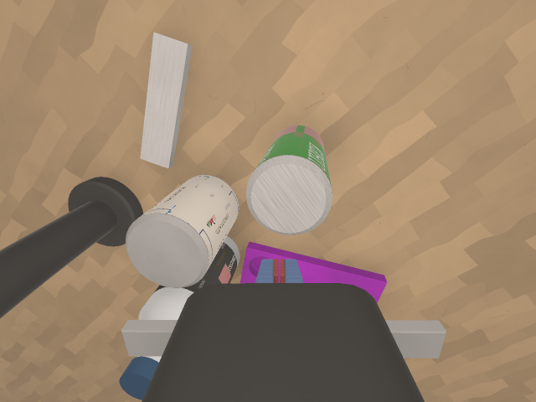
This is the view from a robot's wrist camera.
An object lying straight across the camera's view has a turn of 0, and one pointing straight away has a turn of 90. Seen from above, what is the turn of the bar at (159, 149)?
73 degrees
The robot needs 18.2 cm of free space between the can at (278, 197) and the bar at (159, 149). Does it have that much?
no
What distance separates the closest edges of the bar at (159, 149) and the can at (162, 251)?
2.3 cm
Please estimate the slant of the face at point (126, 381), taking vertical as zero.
90 degrees
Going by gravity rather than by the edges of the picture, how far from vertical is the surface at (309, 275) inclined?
90 degrees
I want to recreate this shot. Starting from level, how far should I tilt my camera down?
65 degrees
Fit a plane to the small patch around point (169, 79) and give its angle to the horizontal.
0 degrees
